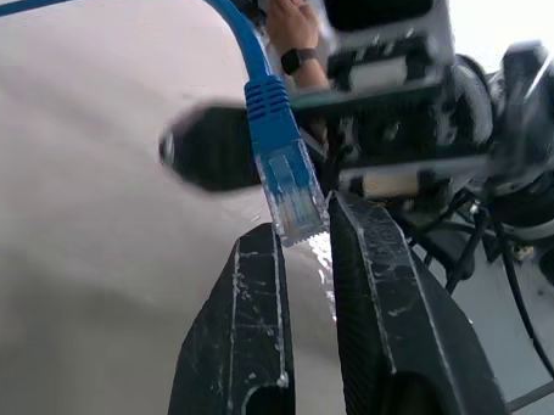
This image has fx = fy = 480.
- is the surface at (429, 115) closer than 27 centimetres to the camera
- yes
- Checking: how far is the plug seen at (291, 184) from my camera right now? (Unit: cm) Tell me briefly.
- About 10.3 centimetres from the camera.
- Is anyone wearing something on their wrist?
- Yes, a dark watch.
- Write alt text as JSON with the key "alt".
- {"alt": "Black gripper jaws at the clear end of a blue network cable, with blurry robot hardware and a person's hand behind."}
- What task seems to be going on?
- A robot seems to be handling a blue network cable by its clear connector.
